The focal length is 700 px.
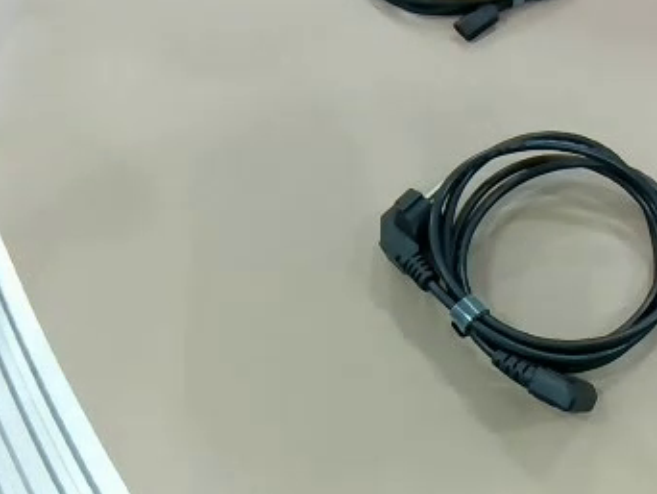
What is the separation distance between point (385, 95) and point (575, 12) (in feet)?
0.532

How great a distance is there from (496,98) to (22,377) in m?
0.491

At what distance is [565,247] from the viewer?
0.399m

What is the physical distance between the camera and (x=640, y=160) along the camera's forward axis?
0.416 m

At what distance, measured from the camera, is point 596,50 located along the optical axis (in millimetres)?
465

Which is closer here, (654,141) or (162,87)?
(654,141)

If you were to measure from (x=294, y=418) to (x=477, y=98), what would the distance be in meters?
0.246

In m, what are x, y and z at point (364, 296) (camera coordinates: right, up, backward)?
(0.021, -0.030, -0.412)

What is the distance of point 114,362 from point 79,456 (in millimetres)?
189

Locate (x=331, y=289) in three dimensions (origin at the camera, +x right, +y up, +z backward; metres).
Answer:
(0.002, -0.025, -0.419)

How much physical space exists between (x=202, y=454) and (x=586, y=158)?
0.947ft

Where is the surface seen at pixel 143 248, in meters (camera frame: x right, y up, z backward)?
(-0.127, 0.001, -0.466)

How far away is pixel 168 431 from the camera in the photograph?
40.0cm

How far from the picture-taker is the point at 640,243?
39.0 cm

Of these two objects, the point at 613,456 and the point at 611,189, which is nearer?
the point at 613,456

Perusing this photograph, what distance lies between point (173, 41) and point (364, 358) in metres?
0.327

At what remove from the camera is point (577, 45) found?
471mm

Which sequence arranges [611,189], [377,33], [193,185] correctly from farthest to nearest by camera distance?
[377,33] > [193,185] > [611,189]

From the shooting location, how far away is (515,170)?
407mm

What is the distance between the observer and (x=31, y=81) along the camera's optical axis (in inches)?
23.03

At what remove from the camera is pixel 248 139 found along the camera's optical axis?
1.606 ft

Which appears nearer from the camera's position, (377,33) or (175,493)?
(175,493)

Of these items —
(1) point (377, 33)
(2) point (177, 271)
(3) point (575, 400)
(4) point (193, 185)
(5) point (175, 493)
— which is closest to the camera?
(3) point (575, 400)
